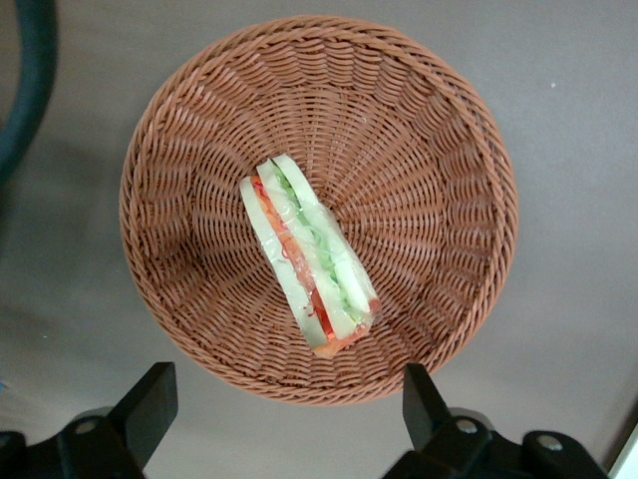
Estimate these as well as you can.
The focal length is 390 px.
> What advance is still needed to bring the fingertips level with the basket at pixel <395, 144> in mm? Roughly is fine.
157
> How far must the end effector travel sideways and vertically to aim directly at the basket at pixel <395, 144> in mm? Roughly is fine. Positive means right and down.
(70, -106)
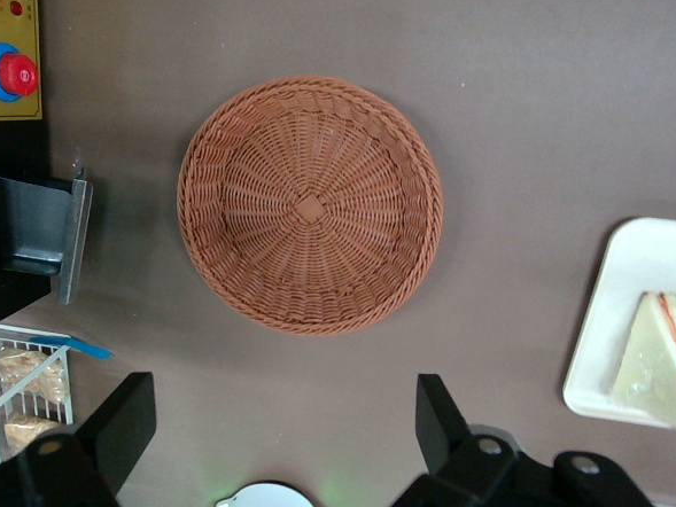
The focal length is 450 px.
> What advance is still needed to bring the fingertips level with the basket at pixel <310, 188> in mm? Roughly is fine.
365
> How far must the end effector travel sideways and vertically to aim directly at the basket at pixel <310, 188> in mm? Roughly is fine. Use signs: + is right and down.
(1, -49)
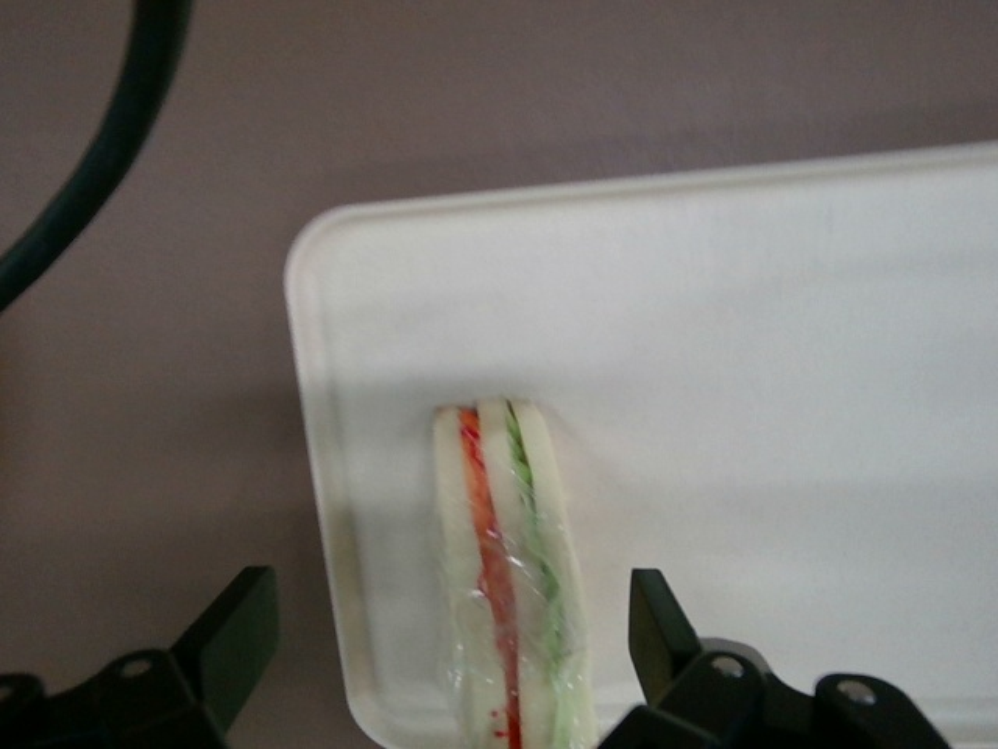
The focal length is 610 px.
> What advance is still needed to bring the fingertips level with the sandwich at pixel <510, 568> in mm? Roughly is fine.
53
> How far must the end effector travel sideways and vertically to aim directly at the tray at pixel <753, 351> in mm? Roughly is fine. Count right and down as positive.
(122, -48)
